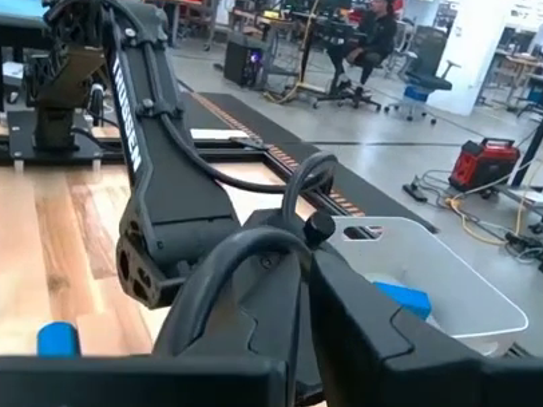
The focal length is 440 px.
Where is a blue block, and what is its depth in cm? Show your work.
Pixel: (58, 335)
Endpoints: (38, 339), (78, 339)
Span in the image = 78 - 38 = 40 px
Actual span ≈ 3.0 cm
Distance = focal length * actual span / span in the image = 440 * 3.0 / 40 = 33.0 cm
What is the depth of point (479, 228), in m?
2.991
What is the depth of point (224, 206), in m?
0.279
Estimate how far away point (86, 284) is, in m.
0.439
